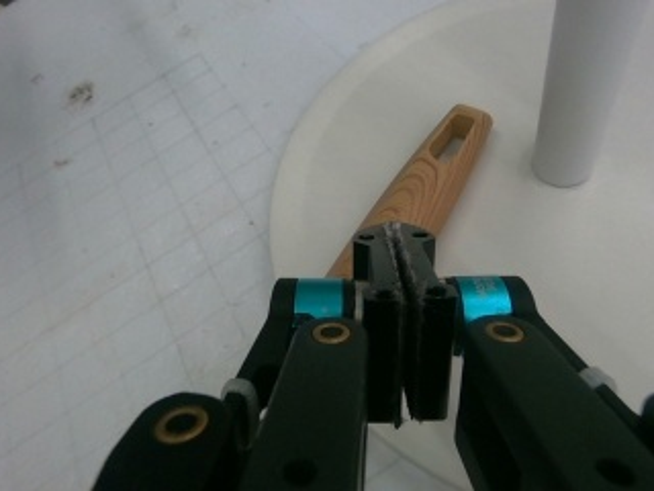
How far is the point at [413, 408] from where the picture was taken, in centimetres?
Its depth is about 7.7 centimetres.

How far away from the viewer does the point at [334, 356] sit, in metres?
I'd say 0.062 metres.

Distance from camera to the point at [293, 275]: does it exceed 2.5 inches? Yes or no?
yes

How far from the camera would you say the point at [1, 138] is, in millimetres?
Around 274 millimetres.

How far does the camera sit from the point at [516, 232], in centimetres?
Maybe 13.8 centimetres.

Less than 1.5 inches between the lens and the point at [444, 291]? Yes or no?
no

